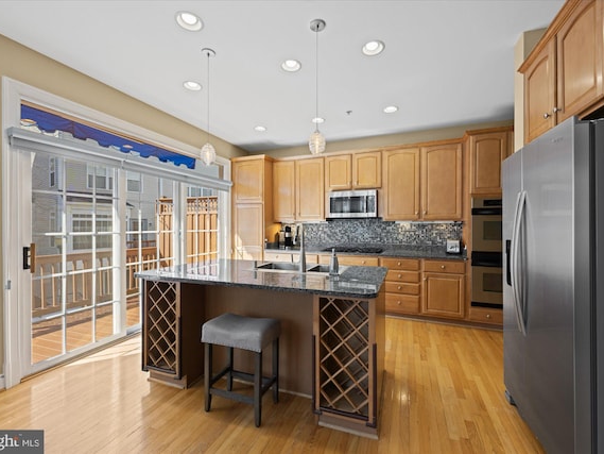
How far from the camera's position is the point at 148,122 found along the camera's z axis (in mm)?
3357

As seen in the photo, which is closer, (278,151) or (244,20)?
(244,20)

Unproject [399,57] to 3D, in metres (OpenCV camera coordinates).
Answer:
(0.81, -1.40, 2.42)

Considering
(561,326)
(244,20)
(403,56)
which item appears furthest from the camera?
(403,56)

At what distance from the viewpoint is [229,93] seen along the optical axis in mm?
3113

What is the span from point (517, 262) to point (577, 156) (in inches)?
27.5

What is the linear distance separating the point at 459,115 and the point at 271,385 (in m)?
3.66

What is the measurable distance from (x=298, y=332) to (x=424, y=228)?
9.41ft

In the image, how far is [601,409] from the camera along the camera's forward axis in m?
1.18

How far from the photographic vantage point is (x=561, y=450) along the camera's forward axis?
1313 millimetres

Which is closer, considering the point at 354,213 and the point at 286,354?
the point at 286,354

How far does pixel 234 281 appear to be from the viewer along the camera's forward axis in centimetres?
195

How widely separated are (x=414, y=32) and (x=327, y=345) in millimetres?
2251

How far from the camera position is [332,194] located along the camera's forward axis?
4496 millimetres

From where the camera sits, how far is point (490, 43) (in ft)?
7.21

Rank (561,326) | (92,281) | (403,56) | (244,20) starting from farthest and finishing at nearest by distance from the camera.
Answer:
(92,281) → (403,56) → (244,20) → (561,326)

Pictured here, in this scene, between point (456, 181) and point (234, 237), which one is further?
point (234, 237)

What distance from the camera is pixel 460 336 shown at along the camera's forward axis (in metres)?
3.30

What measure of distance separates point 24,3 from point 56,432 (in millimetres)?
2620

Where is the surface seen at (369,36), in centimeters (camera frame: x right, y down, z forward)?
(50, -139, 215)

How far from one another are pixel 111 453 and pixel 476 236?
376cm

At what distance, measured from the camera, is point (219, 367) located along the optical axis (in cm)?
243

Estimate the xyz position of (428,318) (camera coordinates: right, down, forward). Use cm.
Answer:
(164, 118, 378)
